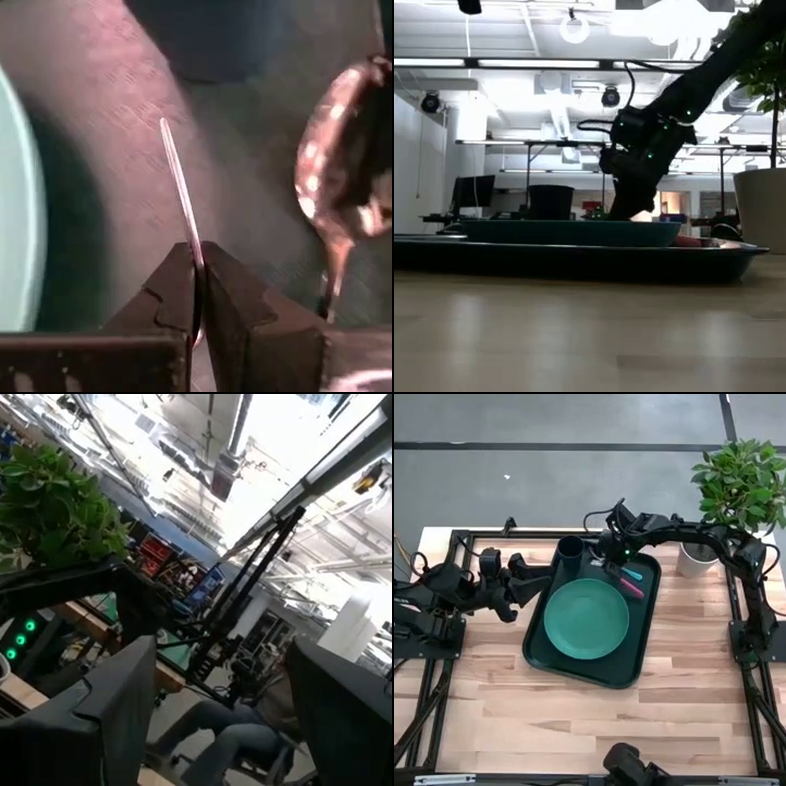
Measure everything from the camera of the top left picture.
For this image, determine the depth of the spot at pixel (x=304, y=218). (Unit: cm) No need to be exact. -> 15
does the camera sit more than 7 cm from the fork at (x=186, y=207) -> Yes
For this image, determine the depth of the spot at pixel (x=206, y=181). (Unit: cm) No need to be exact. -> 16
What's farther from the viewpoint: the spot at pixel (x=331, y=181) or the spot at pixel (x=139, y=108)? -> spot at pixel (x=139, y=108)
Guess how far the spot at pixel (x=230, y=59) is from the lens. (Unit: cm) No need to be exact. -> 16
Quick one: depth of the spot at pixel (x=296, y=135) (cm)? No need to be exact. -> 16
In this picture, how far from the camera is the spot at pixel (x=280, y=270) (cm)? No need to be exact. -> 14
